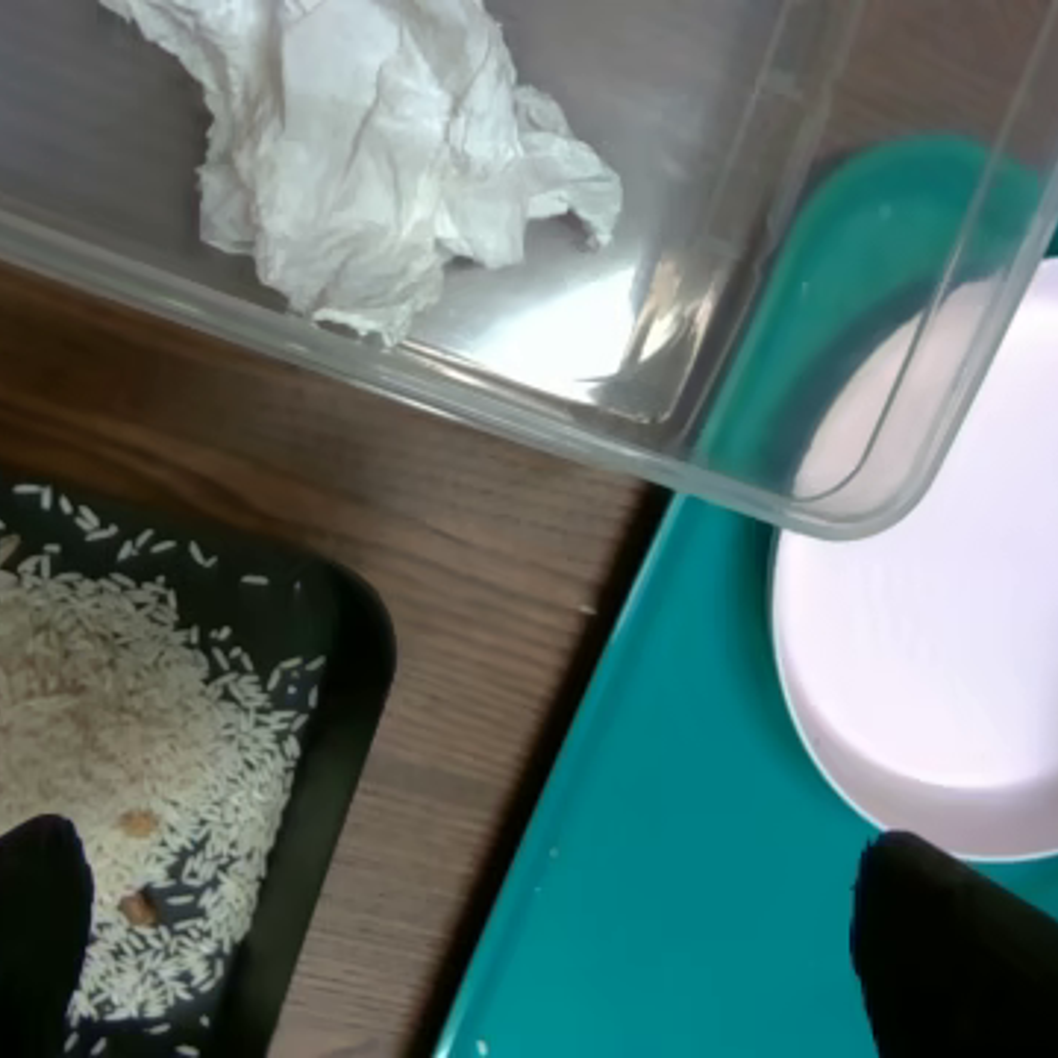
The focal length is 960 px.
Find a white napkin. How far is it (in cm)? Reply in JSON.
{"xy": [392, 157], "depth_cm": 21.1}
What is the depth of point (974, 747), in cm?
31.4
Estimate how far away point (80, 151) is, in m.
0.23
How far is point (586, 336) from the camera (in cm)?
26.4
